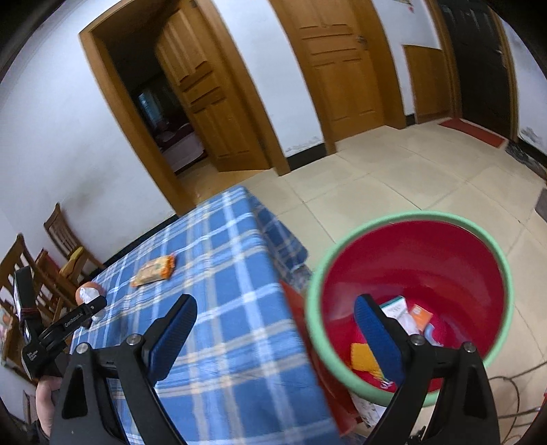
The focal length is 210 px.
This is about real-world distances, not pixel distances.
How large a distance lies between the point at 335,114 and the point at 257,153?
2.627 feet

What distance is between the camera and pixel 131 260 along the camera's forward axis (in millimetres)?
405

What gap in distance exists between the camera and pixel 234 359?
16.8 centimetres

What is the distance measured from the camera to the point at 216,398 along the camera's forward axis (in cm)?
13.9

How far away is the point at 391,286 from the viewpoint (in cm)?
32.7

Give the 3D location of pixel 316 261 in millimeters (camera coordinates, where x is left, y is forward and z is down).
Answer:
(-192, 916, 175)

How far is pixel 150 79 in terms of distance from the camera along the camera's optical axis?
2.501 m

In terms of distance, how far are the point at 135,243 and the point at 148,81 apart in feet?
9.457

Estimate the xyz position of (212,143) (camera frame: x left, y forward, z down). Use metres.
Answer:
(0.641, 2.052, -0.839)

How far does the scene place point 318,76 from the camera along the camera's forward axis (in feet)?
4.764

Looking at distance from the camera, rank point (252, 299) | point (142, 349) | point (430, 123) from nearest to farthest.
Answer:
point (142, 349), point (252, 299), point (430, 123)

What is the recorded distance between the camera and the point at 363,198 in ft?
3.689

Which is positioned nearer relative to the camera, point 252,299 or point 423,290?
point 252,299

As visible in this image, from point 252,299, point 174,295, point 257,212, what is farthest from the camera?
point 257,212

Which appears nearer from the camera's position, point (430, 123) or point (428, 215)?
point (428, 215)

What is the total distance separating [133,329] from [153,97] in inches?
152.44

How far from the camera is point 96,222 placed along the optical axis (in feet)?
4.506

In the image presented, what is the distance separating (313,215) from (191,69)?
166.4 cm

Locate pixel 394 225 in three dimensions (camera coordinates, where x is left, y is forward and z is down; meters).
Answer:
(-0.169, 0.259, 0.002)

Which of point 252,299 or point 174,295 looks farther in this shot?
point 174,295

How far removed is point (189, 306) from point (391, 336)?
0.324 feet

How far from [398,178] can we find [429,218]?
3.663ft

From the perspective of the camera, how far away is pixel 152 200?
58.23 inches
